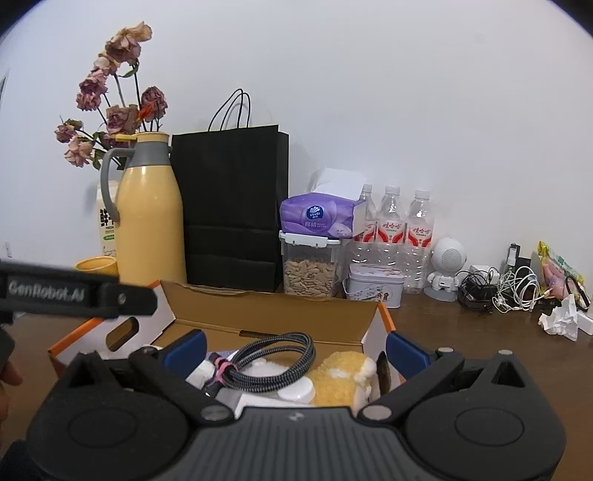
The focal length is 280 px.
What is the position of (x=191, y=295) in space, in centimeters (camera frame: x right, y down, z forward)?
(-15.6, 4.1, 38.5)

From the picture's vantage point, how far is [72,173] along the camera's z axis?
0.688 meters

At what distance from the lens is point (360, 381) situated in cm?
22.3

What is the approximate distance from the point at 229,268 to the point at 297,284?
0.147 metres

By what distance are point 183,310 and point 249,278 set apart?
0.584 ft

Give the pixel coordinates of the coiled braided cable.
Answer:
(274, 359)

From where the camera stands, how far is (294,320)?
0.373 m

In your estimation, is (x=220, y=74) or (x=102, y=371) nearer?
(x=102, y=371)

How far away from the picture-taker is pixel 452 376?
0.239 feet

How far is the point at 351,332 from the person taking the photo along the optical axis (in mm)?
368

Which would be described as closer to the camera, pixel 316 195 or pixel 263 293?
pixel 263 293

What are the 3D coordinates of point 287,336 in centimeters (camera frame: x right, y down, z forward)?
(-1.0, 7.0, 27.5)

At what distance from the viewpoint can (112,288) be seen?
0.361 feet

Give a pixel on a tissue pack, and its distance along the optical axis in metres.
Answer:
[319,217], 0.466 metres

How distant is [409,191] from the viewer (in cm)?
55.8

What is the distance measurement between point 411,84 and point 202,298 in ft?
2.020

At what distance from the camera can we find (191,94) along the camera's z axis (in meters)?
0.566

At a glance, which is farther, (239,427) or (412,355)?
(412,355)

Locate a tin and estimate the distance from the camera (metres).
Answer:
(374, 289), 0.495 metres

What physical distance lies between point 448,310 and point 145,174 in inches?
24.55

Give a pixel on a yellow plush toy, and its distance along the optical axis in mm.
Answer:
(345, 377), 221 mm
